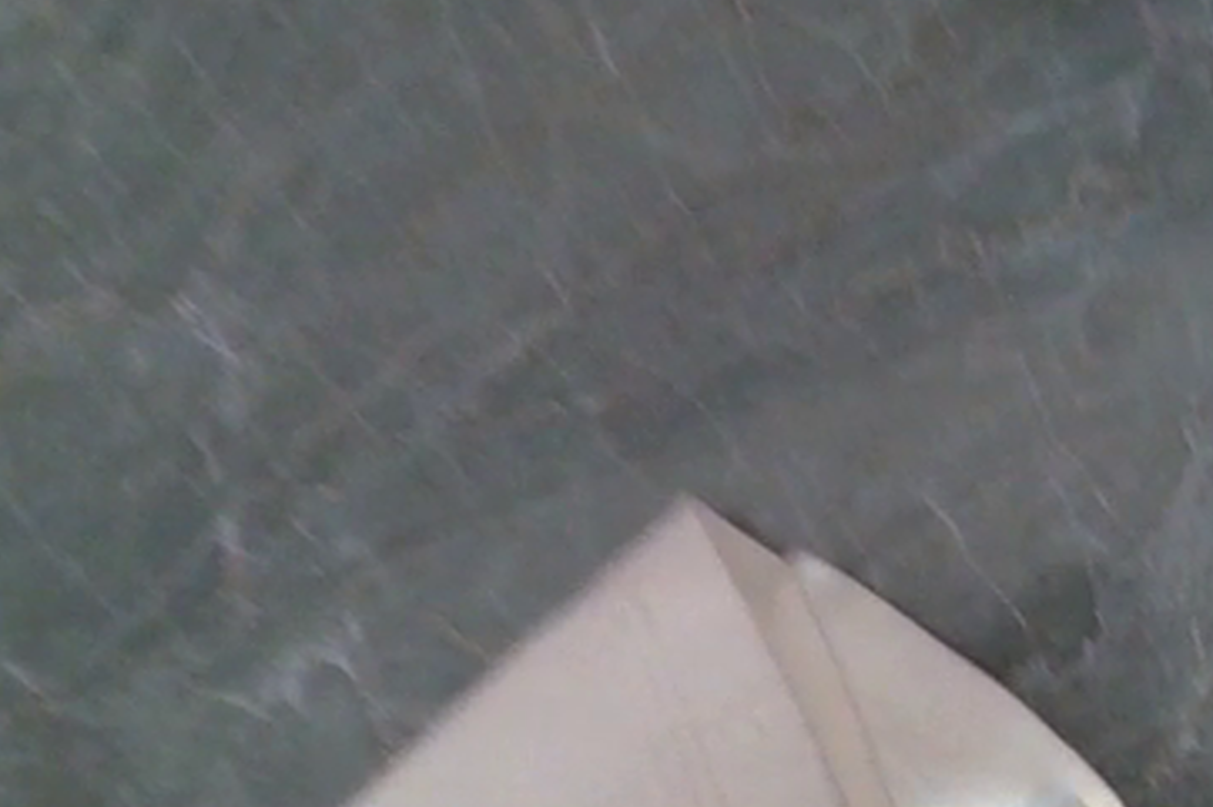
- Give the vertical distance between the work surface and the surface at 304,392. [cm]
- It's 0.0 centimeters up.
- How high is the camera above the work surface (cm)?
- It's 21.4 centimeters up.
